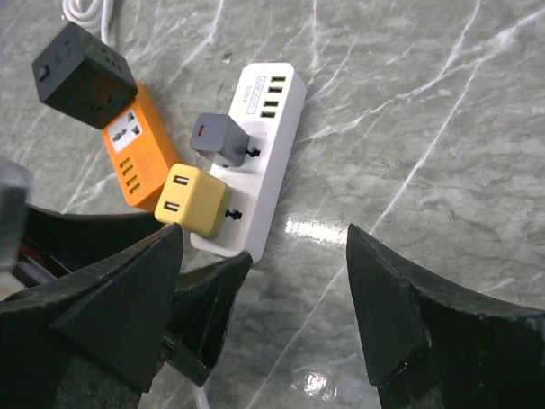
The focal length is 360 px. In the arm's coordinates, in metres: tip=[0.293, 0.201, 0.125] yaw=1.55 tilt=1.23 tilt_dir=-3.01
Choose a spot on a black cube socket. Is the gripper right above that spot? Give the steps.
Black cube socket: at (84, 80)
Going straight down, the gripper lands at: (336, 266)
Error right in the picture ≈ -0.185 m
Error up in the picture ≈ 0.153 m
Picture right, in the arm's axes = (cos(yaw), sin(yaw)) = (cos(1.55), sin(1.55)) = (0.021, 1.000)
Picture up, in the arm's axes = (-sin(yaw), cos(yaw)) = (-1.000, 0.021)
Move = error right · picture right + error up · picture up = -0.185 · (0.021, 1.000) + 0.153 · (-1.000, 0.021) = (-0.157, -0.182) m
Target = tip + move = (0.293, 0.201) + (-0.157, -0.182) = (0.136, 0.019) m
Distance to move = √((-0.157)² + (-0.182)²) = 0.240 m
Lined up (within 0.02 m)? 0.240 ≥ 0.02, so no
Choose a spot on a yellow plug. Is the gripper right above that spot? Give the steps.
Yellow plug: at (194, 198)
Going straight down, the gripper lands at: (336, 266)
Error right in the picture ≈ -0.072 m
Error up in the picture ≈ 0.039 m
Picture right, in the arm's axes = (cos(yaw), sin(yaw)) = (cos(1.55), sin(1.55)) = (0.021, 1.000)
Picture up, in the arm's axes = (-sin(yaw), cos(yaw)) = (-1.000, 0.021)
Move = error right · picture right + error up · picture up = -0.072 · (0.021, 1.000) + 0.039 · (-1.000, 0.021) = (-0.041, -0.071) m
Target = tip + move = (0.293, 0.201) + (-0.041, -0.071) = (0.252, 0.130) m
Distance to move = √((-0.041)² + (-0.071)²) = 0.082 m
Lined up (within 0.02 m)? 0.082 ≥ 0.02, so no
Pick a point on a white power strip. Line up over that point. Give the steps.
White power strip: at (269, 99)
Going straight down, the gripper lands at: (336, 266)
Error right in the picture ≈ -0.038 m
Error up in the picture ≈ 0.126 m
Picture right, in the arm's axes = (cos(yaw), sin(yaw)) = (cos(1.55), sin(1.55)) = (0.021, 1.000)
Picture up, in the arm's axes = (-sin(yaw), cos(yaw)) = (-1.000, 0.021)
Move = error right · picture right + error up · picture up = -0.038 · (0.021, 1.000) + 0.126 · (-1.000, 0.021) = (-0.127, -0.035) m
Target = tip + move = (0.293, 0.201) + (-0.127, -0.035) = (0.166, 0.166) m
Distance to move = √((-0.127)² + (-0.035)²) = 0.132 m
Lined up before moving (within 0.02 m)? 0.132 ≥ 0.02, so no
